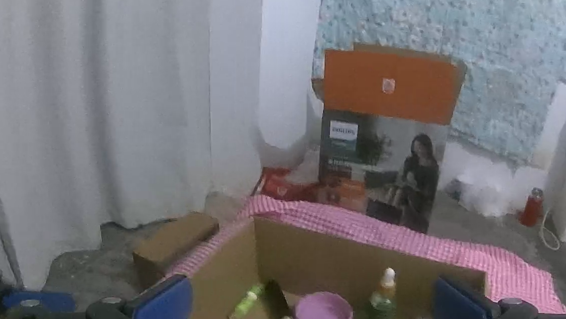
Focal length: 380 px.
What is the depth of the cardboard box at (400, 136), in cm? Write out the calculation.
True size ≈ 42.6 cm
Edge pixels: (322, 117), (444, 147)
Apparent size = √((444 − 322)² + (147 − 117)²) = 126 px
Distance from the camera = focal length × true size / apparent size = 380 × 42.6 / 126 = 128.5 cm
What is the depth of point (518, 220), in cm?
165.0
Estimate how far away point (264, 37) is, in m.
1.424
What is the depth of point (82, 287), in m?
1.083
